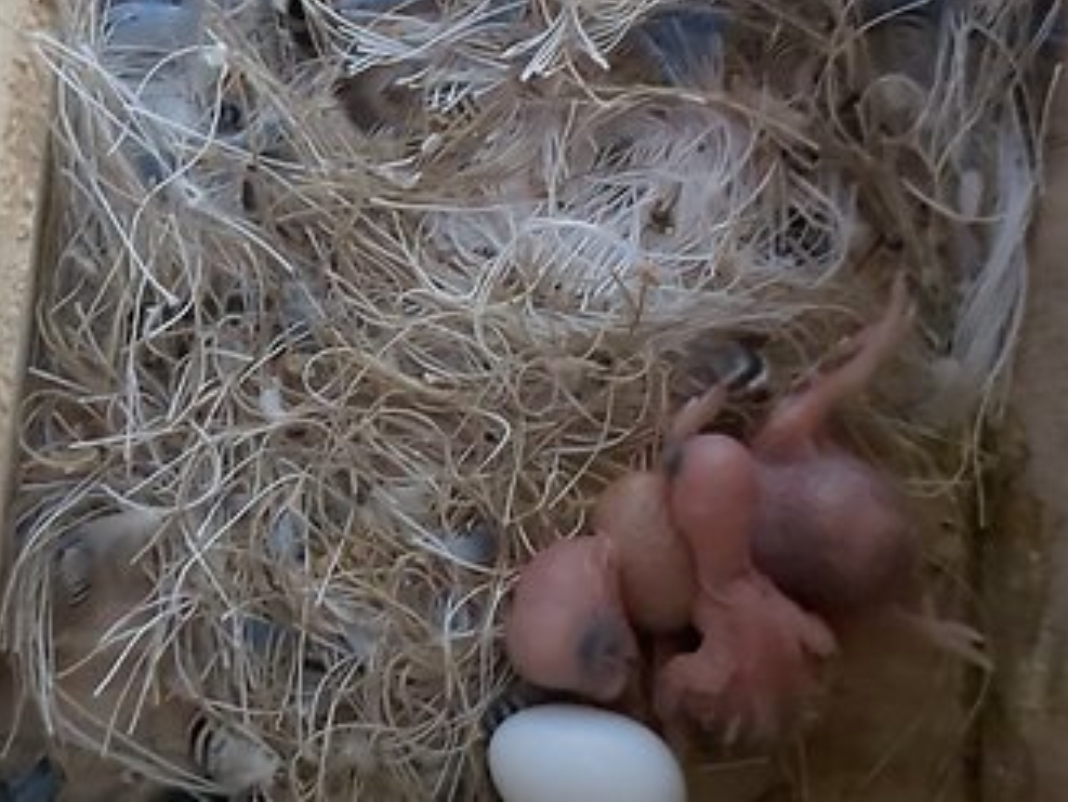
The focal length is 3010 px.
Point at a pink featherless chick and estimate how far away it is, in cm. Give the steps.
Location: (787, 550)
Opposite edges: (725, 738), (897, 280)
Apparent size = sqrt((897 - 725)^2 + (738 - 280)^2) = 489 px
Physical size ≈ 4.5 cm
Distance = focal length * physical size / apparent size = 3010 * 4.5 / 489 = 27.7 cm
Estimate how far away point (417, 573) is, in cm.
28.7
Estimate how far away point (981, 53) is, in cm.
29.8
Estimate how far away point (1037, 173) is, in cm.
29.7
